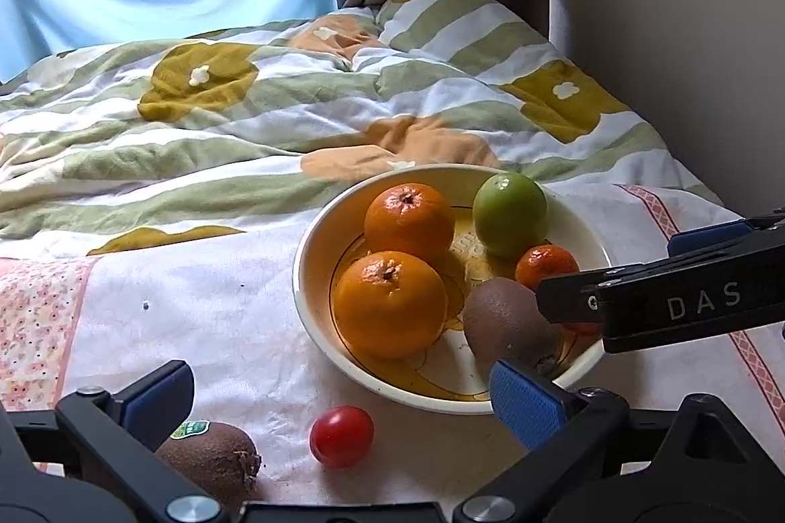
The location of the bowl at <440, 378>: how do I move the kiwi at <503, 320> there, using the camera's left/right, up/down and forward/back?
0.029 meters left, 0.035 meters down, 0.020 meters forward
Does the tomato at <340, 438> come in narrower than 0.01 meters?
No
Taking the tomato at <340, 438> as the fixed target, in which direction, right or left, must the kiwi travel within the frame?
Left
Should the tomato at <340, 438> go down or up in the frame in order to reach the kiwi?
Up
